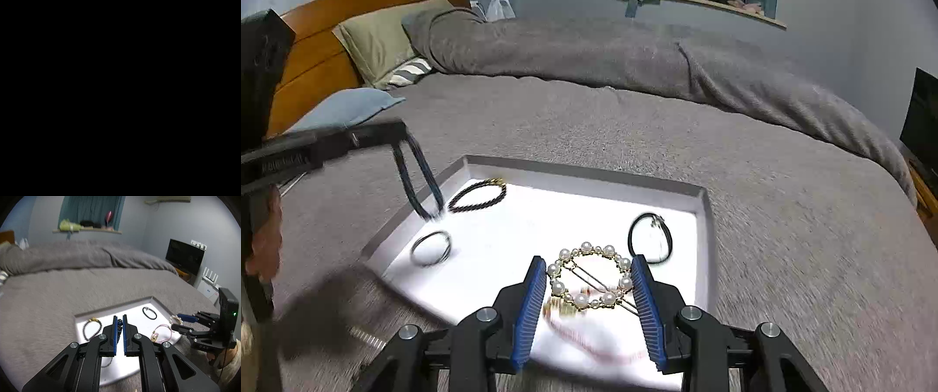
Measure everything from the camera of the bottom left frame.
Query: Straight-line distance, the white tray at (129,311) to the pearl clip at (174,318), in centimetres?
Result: 15.4 centimetres.
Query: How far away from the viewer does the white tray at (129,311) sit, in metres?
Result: 0.315 metres.
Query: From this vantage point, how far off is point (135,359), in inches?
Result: 7.3 inches.
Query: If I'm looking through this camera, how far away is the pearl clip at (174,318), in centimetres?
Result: 21.2 centimetres.
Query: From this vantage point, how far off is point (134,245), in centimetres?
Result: 225.9 centimetres.
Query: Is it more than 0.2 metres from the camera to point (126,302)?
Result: Yes.
